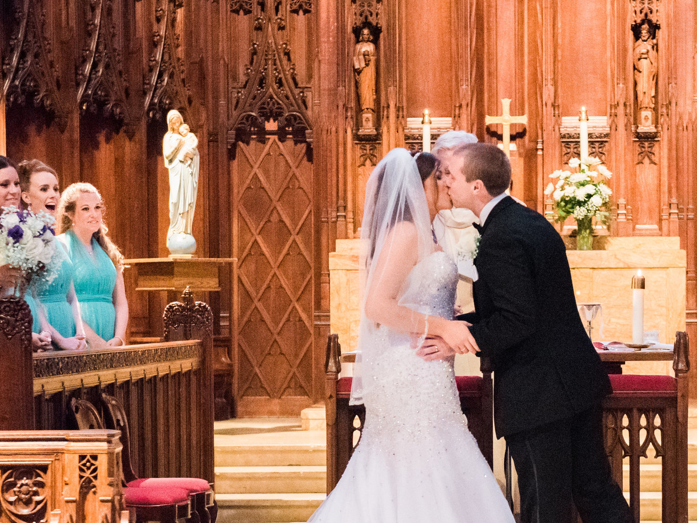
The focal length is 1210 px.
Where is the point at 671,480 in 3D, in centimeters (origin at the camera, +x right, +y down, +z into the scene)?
(129, 87, 472)

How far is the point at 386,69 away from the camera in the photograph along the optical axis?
33.2 ft

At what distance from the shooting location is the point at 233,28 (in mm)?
11040

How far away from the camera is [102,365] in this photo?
552 cm

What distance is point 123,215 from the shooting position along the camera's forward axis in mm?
10766

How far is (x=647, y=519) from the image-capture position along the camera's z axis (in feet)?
22.8

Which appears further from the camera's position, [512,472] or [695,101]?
[695,101]

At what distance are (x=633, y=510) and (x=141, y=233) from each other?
6872 mm

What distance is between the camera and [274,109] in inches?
431

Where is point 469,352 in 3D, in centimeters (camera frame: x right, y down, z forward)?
(43, 32, 423)

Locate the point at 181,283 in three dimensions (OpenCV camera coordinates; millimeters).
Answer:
(-1280, 177, 9502)

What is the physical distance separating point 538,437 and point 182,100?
7.27m

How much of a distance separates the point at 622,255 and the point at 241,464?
3.31 m

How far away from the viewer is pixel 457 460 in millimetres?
4324

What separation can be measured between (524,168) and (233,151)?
268 cm

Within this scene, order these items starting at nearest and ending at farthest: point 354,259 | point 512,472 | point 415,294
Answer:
point 415,294, point 512,472, point 354,259

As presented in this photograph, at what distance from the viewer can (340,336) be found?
9.60 metres

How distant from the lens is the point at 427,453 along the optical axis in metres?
4.28

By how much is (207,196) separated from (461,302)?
3333mm

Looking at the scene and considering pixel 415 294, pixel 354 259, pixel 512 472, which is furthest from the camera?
pixel 354 259

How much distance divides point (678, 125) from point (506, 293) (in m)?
6.21

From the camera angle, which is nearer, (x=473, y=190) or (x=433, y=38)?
(x=473, y=190)

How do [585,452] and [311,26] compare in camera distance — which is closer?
[585,452]
